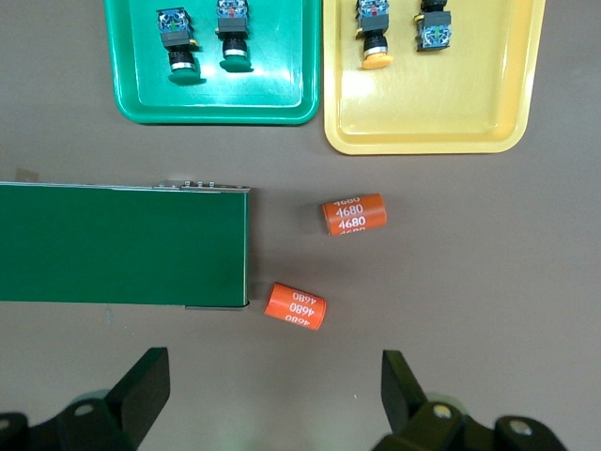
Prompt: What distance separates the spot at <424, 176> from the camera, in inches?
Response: 19.9 inches

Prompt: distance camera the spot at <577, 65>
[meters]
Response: 0.474 meters

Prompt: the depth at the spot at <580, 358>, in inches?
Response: 23.2 inches

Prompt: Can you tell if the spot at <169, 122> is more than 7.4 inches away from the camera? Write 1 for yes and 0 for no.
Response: 1

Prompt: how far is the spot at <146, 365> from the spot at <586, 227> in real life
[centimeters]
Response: 62.5 centimeters

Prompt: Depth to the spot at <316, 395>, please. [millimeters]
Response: 593 millimeters

